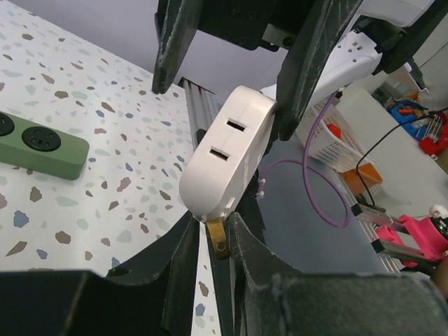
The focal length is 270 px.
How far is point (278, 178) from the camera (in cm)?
64.1
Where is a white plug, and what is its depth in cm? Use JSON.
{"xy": [218, 173], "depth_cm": 9.6}
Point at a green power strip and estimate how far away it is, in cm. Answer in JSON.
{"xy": [36, 147], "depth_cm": 28.7}
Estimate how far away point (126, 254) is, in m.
0.304
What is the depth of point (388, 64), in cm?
42.0
